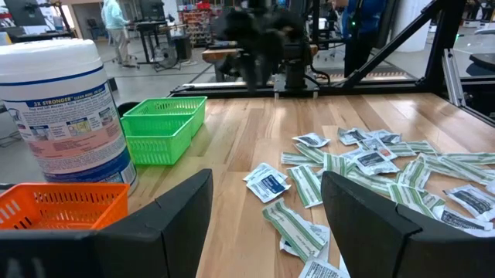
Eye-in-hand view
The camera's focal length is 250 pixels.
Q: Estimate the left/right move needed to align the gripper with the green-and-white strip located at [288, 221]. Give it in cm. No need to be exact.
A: 4 centimetres right
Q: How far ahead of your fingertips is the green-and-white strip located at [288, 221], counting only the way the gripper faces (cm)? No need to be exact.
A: ~16 centimetres
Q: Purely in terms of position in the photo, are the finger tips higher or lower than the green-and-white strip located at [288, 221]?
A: higher
